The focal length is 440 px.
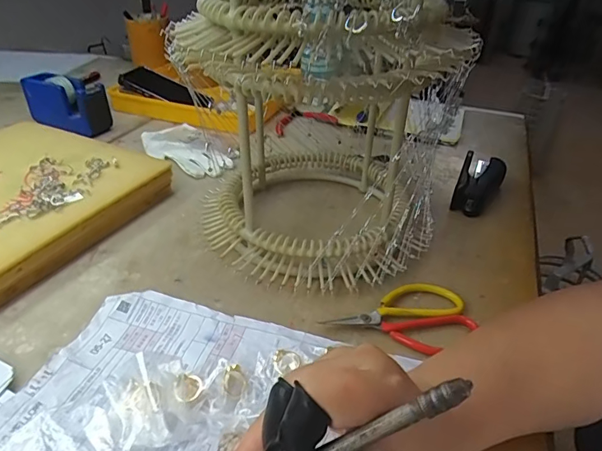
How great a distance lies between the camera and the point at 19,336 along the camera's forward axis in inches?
14.06

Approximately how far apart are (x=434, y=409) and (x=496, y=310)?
0.836ft

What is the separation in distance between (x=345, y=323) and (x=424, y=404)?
0.196 meters

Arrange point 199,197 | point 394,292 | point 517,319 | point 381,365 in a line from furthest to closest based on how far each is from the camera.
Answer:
point 199,197, point 394,292, point 517,319, point 381,365

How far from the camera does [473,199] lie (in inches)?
20.14

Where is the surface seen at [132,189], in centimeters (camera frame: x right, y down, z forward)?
(-18.4, -3.9, 48.1)

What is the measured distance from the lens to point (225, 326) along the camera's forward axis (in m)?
0.367

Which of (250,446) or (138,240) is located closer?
(250,446)

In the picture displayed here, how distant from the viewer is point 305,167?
565 millimetres

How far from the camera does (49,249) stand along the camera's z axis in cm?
40.5

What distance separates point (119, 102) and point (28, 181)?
322mm

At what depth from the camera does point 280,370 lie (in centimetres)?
31.9

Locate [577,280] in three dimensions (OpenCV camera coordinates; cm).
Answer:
(65.0, 12.9, 104.2)

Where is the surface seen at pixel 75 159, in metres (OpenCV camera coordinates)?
(-0.265, -0.078, 0.520)

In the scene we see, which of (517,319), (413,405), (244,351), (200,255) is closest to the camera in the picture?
(413,405)

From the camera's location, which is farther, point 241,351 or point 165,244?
point 165,244

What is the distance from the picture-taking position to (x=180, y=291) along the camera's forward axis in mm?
406

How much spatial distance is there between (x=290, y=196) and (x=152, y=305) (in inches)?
8.96

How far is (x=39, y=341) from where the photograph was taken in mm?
354

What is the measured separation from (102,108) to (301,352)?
0.531 meters

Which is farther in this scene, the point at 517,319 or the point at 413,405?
the point at 517,319

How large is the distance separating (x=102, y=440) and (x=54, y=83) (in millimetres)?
570

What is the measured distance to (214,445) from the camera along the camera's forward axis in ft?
0.938
